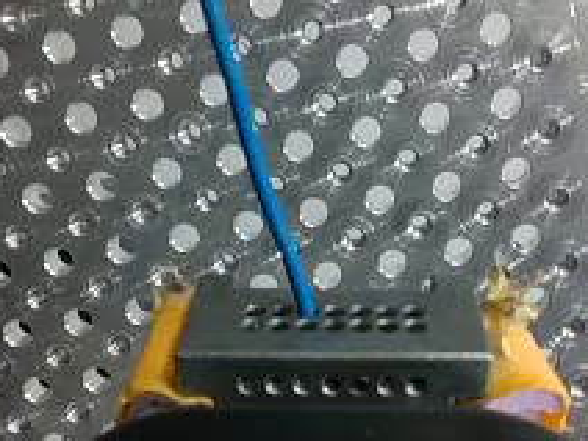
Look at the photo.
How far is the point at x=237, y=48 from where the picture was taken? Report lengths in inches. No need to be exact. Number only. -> 9
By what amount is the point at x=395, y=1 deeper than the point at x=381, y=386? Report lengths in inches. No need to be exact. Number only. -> 4
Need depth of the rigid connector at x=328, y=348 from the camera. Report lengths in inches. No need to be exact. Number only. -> 5
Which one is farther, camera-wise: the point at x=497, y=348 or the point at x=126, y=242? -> point at x=126, y=242
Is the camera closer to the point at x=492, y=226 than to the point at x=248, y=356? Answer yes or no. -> no
